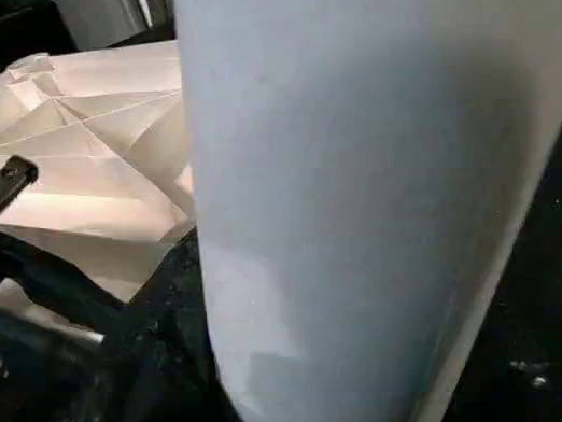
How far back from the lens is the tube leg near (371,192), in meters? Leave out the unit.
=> 0.05
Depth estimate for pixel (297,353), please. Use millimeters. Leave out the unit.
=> 63
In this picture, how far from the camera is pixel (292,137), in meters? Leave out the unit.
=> 0.05
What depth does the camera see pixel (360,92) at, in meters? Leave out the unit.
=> 0.05
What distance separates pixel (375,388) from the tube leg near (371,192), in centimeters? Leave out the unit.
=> 3
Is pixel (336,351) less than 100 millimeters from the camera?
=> Yes.
